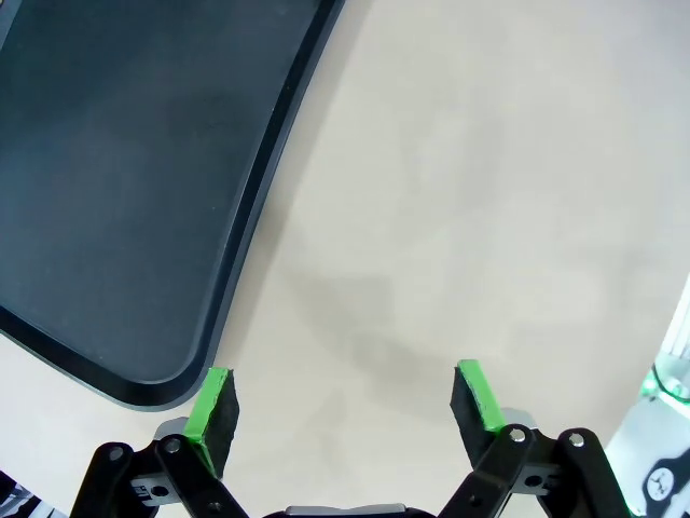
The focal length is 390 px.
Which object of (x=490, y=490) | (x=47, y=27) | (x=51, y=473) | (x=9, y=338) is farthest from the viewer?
(x=51, y=473)

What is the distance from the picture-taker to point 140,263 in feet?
0.685

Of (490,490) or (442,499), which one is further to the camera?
(442,499)

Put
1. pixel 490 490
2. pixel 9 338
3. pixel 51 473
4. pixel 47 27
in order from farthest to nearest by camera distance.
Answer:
1. pixel 51 473
2. pixel 9 338
3. pixel 47 27
4. pixel 490 490

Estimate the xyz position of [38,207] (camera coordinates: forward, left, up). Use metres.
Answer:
(0.202, 0.204, 0.038)

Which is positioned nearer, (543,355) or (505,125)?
(505,125)

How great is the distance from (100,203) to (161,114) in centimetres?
6.5

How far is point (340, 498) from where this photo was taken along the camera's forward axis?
24.3cm

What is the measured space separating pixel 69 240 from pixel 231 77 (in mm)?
143

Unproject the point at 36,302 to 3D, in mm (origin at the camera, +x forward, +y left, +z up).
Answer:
(213, 216, -26)

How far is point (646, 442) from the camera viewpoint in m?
0.322

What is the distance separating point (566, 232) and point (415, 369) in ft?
0.404

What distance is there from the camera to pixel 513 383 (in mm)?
227

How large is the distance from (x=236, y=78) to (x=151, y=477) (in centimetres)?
19.0

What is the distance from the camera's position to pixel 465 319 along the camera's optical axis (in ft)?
0.715

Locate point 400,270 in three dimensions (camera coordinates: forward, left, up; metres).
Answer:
(0.212, -0.031, -0.003)

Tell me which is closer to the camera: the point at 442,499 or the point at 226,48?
the point at 226,48

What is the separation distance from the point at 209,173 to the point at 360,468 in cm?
20.8

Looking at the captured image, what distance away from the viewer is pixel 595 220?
207 mm

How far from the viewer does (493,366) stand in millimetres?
224

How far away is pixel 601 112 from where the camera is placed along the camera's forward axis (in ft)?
0.635

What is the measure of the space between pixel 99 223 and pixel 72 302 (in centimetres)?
5.9

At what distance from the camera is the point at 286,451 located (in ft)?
0.771
